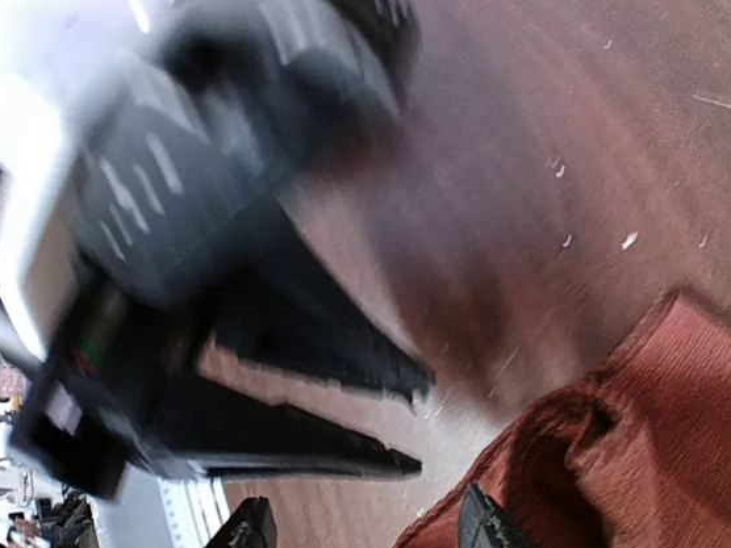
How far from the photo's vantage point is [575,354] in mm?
131

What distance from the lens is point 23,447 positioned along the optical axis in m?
0.068

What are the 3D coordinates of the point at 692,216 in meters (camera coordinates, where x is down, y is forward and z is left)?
(-0.018, 0.108, -0.098)

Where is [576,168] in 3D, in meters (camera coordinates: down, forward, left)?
(-0.036, 0.136, -0.071)

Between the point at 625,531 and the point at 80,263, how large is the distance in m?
0.136

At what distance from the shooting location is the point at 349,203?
213mm

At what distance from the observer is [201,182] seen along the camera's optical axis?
1.54 inches

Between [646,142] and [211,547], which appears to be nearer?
[211,547]

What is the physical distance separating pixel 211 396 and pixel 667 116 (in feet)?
0.501

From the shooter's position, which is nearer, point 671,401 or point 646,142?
point 671,401

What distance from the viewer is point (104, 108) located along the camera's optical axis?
0.036m

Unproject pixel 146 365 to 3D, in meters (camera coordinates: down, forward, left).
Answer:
(0.020, 0.087, 0.047)

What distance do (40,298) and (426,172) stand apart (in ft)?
0.492

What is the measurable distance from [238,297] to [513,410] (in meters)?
0.098

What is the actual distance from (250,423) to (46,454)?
0.153 feet

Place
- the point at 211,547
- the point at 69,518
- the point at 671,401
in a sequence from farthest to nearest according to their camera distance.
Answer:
1. the point at 69,518
2. the point at 671,401
3. the point at 211,547

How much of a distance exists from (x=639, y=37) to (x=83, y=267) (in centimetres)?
18.3

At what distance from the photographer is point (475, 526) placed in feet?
0.273

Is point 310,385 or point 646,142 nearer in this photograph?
point 646,142

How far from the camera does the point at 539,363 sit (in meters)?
0.139

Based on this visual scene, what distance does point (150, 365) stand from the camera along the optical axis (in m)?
0.087

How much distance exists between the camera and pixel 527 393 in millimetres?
141

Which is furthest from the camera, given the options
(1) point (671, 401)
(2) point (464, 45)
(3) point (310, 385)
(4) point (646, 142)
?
(3) point (310, 385)
